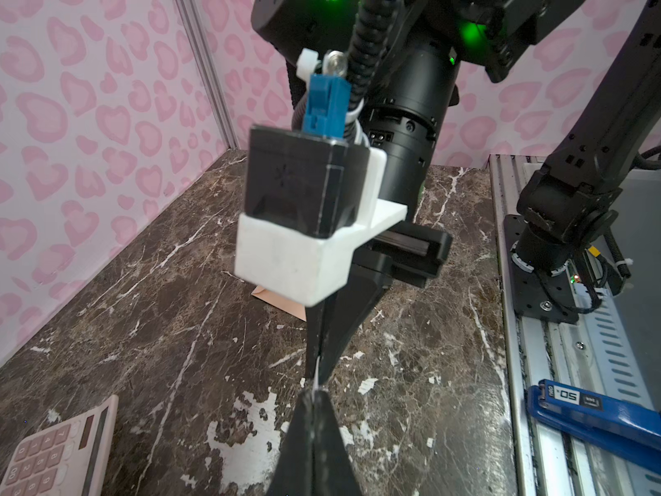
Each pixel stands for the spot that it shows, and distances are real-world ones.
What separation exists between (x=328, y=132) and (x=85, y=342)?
0.543m

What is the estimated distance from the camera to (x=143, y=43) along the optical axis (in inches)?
22.64

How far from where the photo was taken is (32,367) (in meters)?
0.395

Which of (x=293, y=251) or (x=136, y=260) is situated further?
(x=136, y=260)

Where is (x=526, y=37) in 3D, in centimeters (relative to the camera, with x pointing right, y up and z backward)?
(10.1, 10.2, -15.2)

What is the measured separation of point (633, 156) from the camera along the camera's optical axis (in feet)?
0.993

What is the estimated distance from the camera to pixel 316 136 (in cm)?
7.2

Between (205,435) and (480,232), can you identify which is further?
(480,232)

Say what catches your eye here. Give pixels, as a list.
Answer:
- peach envelope (283, 300)

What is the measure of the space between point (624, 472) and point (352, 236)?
0.392 metres

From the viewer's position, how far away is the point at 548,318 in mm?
388

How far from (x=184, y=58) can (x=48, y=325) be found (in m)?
0.627

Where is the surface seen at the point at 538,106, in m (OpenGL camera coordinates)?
(0.421, 0.271, -0.598)

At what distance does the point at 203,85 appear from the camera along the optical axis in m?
0.741

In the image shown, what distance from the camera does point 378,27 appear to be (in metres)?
0.078

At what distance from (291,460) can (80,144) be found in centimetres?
67.1

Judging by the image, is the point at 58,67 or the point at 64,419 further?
the point at 58,67

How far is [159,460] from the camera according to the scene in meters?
0.309
